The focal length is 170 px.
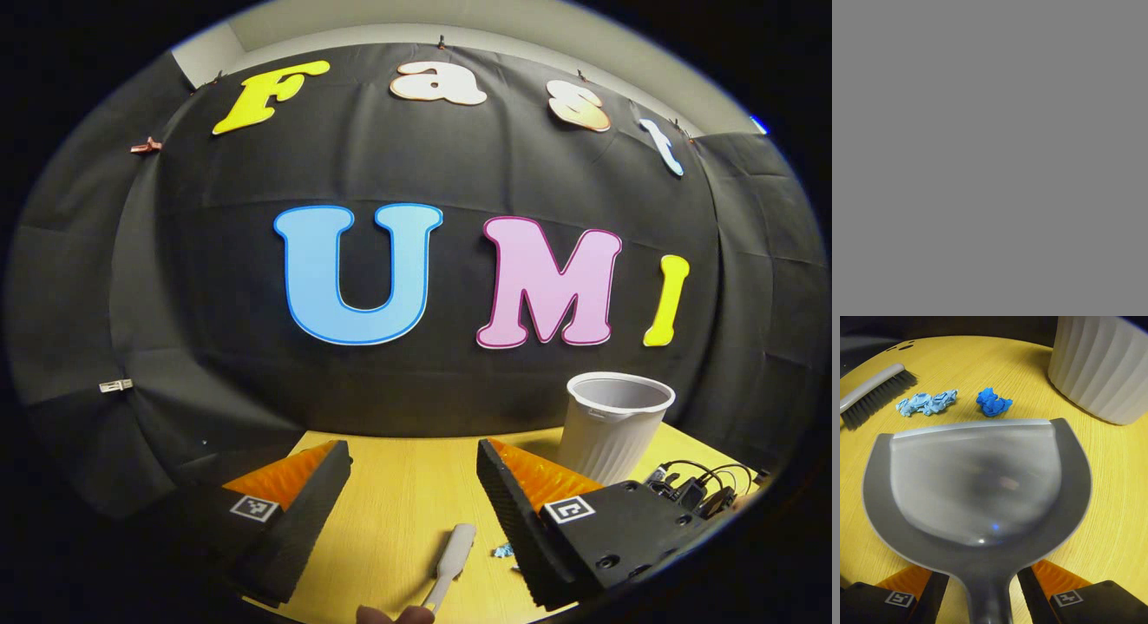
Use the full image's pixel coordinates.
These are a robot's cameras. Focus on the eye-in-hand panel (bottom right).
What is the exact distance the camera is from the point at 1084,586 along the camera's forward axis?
69mm

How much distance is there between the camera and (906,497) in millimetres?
149

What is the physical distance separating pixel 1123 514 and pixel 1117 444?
11.5 cm

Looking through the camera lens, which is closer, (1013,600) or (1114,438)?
(1013,600)

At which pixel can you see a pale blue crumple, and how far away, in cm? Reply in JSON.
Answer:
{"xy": [927, 403], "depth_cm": 19.9}

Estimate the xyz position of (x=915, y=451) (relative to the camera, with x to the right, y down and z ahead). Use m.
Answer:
(-0.084, -0.024, 0.167)

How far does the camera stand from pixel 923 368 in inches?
10.19

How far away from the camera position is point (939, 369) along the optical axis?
0.834 ft

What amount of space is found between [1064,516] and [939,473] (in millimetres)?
126

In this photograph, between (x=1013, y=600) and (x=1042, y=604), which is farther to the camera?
(x=1013, y=600)

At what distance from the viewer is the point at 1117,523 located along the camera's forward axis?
0.497 feet

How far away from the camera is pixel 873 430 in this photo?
0.191 meters

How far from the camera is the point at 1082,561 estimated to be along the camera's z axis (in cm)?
13.4

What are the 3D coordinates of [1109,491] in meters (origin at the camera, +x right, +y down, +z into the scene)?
(0.141, 0.026, 0.168)

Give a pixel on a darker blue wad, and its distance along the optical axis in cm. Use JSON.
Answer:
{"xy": [992, 403], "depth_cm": 19.0}

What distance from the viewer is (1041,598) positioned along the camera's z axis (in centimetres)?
6.4

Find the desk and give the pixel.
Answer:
(1131, 500)

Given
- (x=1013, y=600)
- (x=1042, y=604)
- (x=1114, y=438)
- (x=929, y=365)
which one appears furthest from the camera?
(x=929, y=365)

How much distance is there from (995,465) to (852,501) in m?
0.178

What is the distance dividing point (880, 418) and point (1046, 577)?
0.948ft
